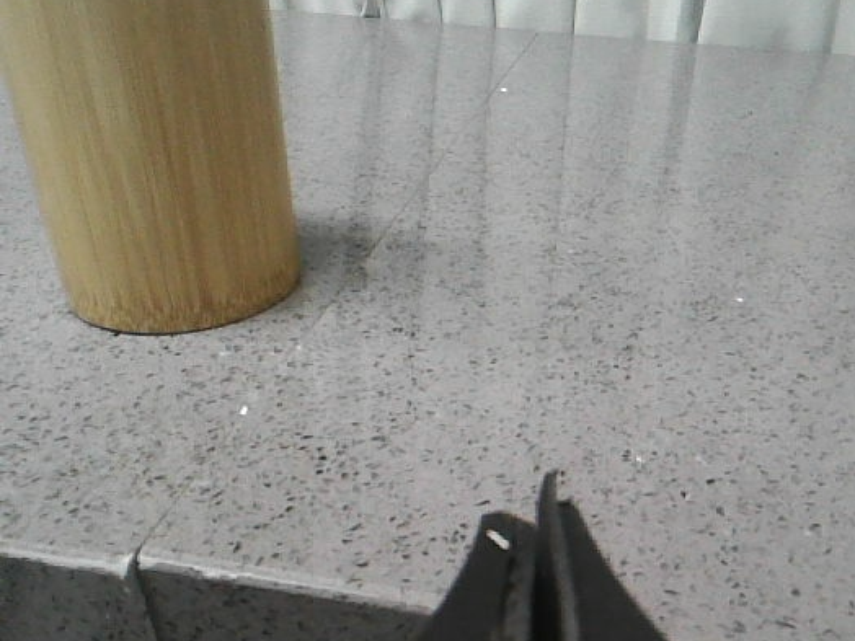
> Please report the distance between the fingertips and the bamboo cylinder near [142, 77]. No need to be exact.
7 inches.
